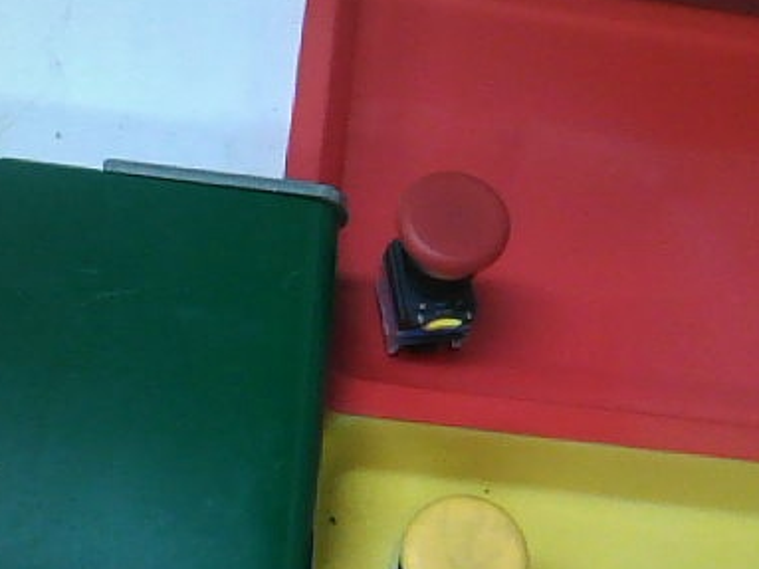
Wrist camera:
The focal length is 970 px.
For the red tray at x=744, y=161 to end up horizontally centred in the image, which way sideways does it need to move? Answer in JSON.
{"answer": "left"}
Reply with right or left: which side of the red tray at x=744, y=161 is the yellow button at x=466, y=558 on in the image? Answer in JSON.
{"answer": "left"}
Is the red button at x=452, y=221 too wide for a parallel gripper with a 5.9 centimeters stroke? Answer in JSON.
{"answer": false}
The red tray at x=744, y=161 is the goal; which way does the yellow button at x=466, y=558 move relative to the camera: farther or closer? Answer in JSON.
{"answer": "farther"}
